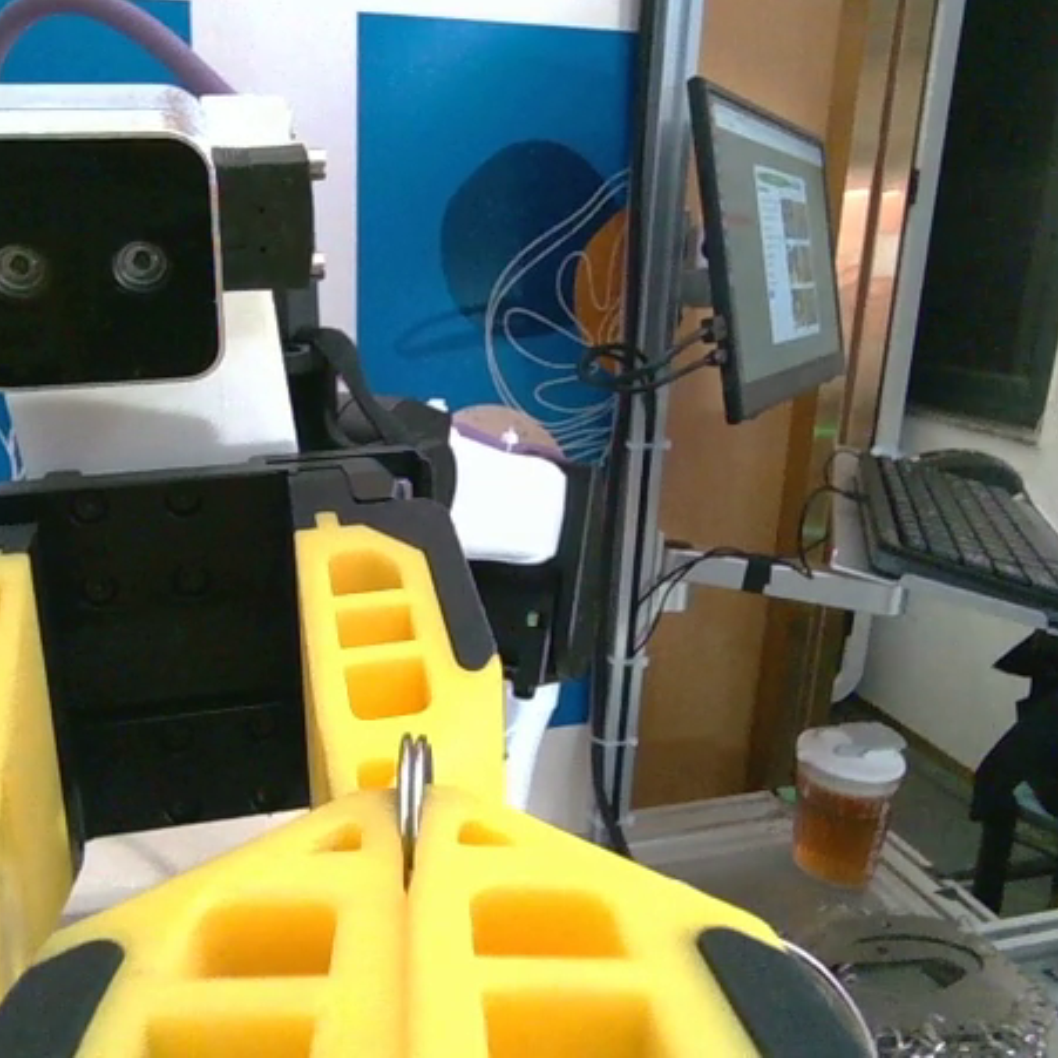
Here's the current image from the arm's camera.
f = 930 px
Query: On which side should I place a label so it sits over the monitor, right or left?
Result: right
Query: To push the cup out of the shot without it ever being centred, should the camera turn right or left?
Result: left
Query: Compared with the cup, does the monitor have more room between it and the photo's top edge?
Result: no
